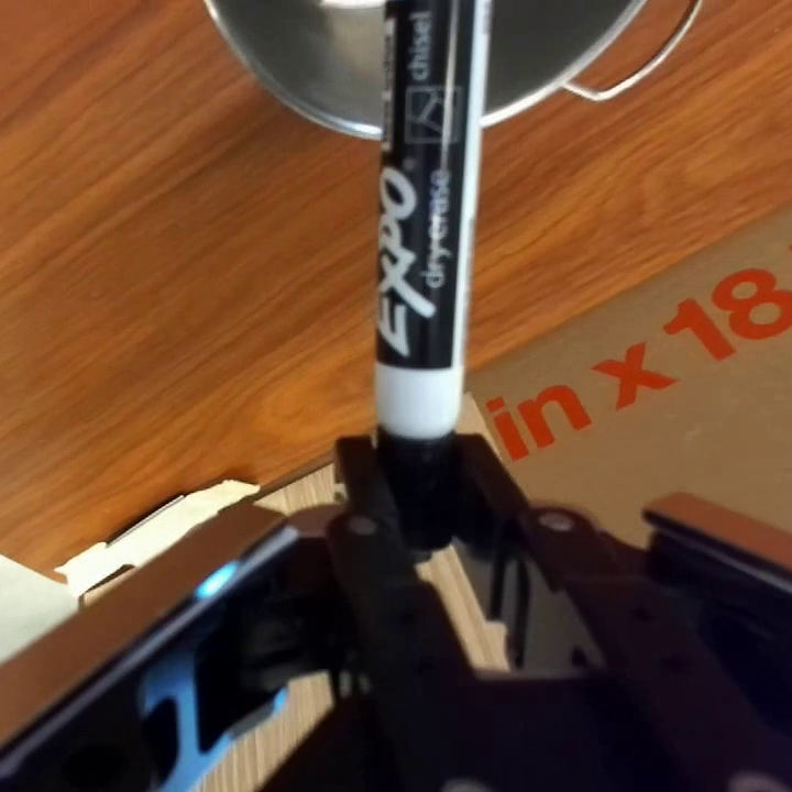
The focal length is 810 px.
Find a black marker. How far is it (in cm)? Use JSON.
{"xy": [425, 230], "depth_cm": 13.4}
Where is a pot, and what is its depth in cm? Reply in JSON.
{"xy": [316, 65], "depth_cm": 18.2}
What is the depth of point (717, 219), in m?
0.284
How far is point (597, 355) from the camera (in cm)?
29.7
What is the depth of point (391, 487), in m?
0.149
